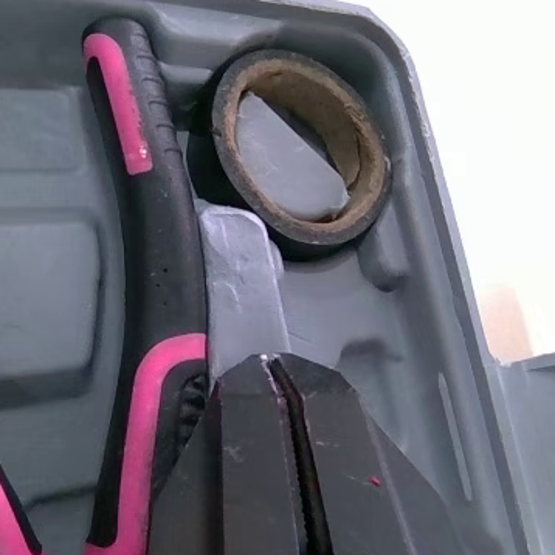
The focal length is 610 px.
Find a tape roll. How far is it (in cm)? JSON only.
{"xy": [295, 84], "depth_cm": 11.8}
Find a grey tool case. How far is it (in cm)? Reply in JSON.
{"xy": [521, 448], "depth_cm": 11.3}
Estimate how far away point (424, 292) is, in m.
0.121
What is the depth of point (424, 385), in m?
0.120
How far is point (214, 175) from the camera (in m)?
0.108
